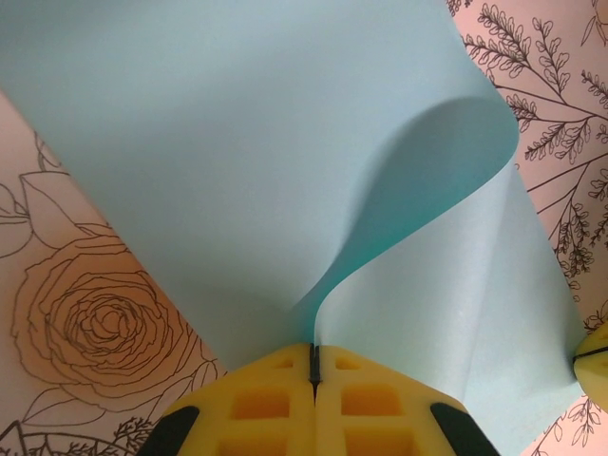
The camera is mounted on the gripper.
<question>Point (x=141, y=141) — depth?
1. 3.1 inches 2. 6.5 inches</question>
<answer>1. 3.1 inches</answer>
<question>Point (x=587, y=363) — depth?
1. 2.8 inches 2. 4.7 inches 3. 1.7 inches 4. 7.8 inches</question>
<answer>2. 4.7 inches</answer>
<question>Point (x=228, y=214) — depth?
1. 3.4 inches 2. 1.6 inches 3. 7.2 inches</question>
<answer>1. 3.4 inches</answer>
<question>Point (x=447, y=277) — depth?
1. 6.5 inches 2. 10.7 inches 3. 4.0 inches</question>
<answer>3. 4.0 inches</answer>
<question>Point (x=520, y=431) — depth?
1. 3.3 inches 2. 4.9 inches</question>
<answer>2. 4.9 inches</answer>
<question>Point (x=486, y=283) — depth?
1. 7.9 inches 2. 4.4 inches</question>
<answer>2. 4.4 inches</answer>
